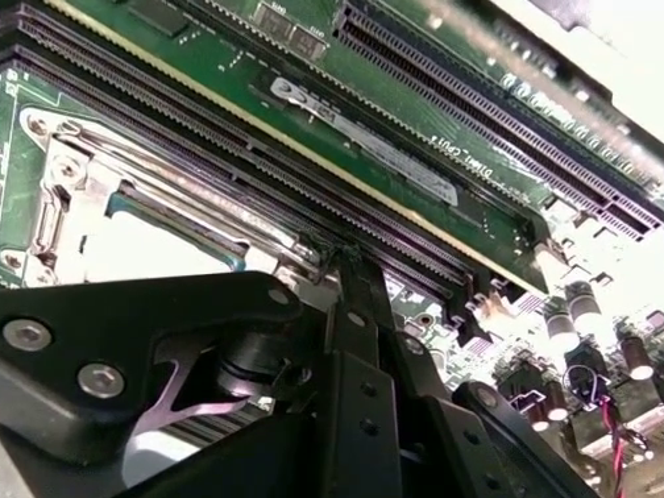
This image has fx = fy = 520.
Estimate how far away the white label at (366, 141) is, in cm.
11.4
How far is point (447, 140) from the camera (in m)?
0.13
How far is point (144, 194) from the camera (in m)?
0.15
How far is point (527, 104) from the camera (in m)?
0.12
